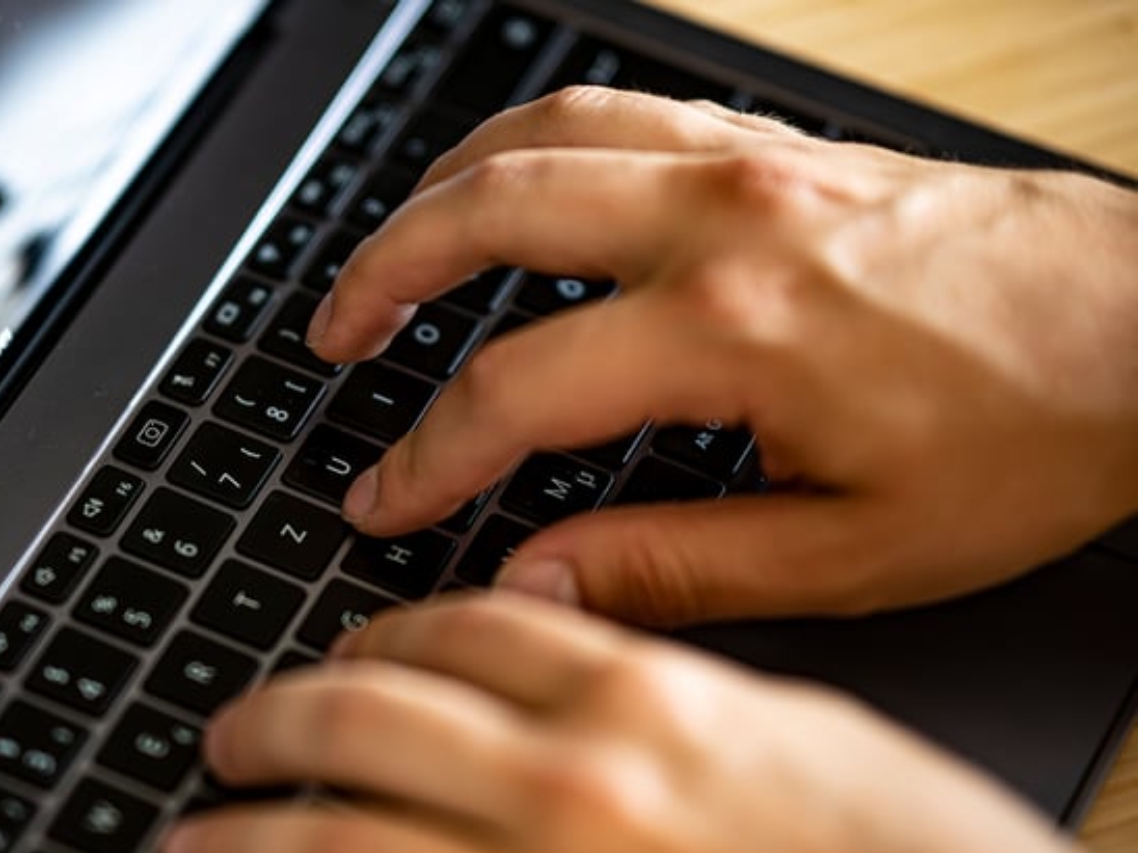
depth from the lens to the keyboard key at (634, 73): 60.3 centimeters.
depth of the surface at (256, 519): 53.7 centimeters.
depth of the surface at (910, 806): 45.3 centimeters.
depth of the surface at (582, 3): 61.5 centimeters.
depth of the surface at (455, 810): 46.3 centimeters.
